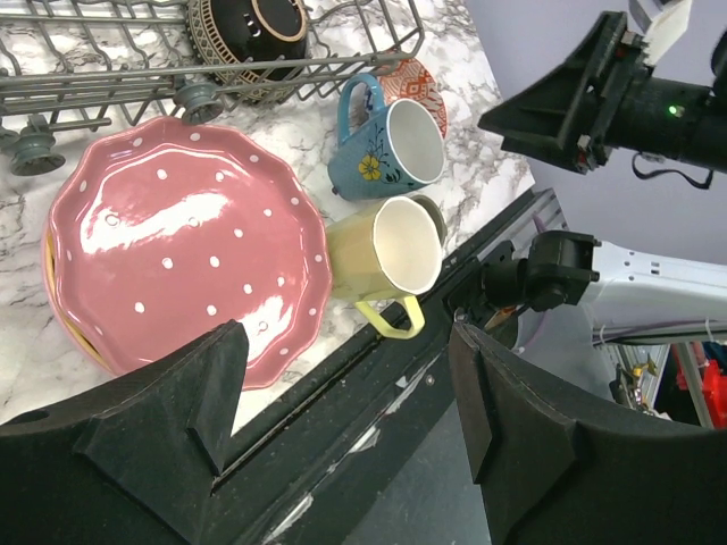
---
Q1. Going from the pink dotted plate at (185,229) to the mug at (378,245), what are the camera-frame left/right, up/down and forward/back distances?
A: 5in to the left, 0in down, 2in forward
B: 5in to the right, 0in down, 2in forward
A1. B: 5in to the right, 0in down, 2in forward

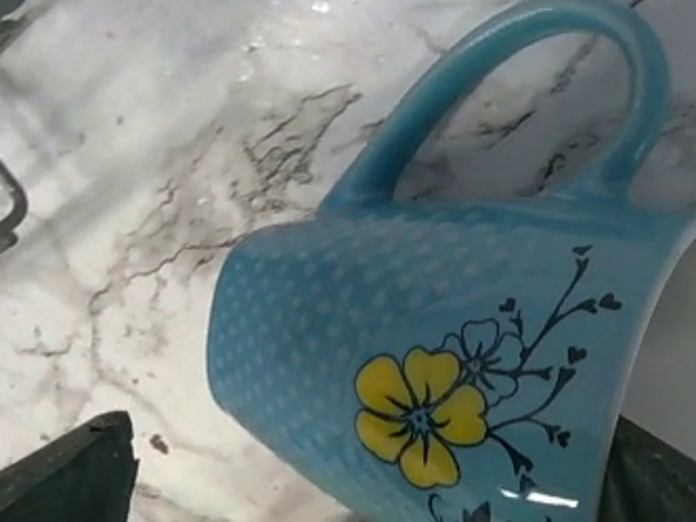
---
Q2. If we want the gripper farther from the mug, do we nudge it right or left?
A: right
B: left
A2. B: left

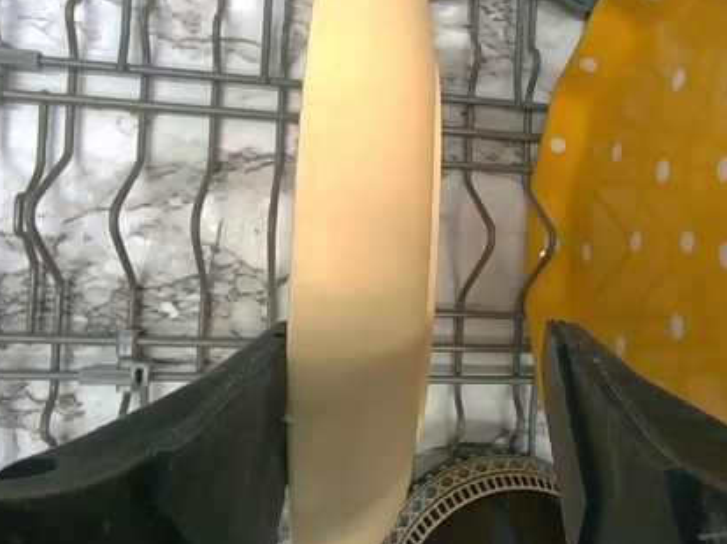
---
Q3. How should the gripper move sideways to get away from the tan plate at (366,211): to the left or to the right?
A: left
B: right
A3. B: right

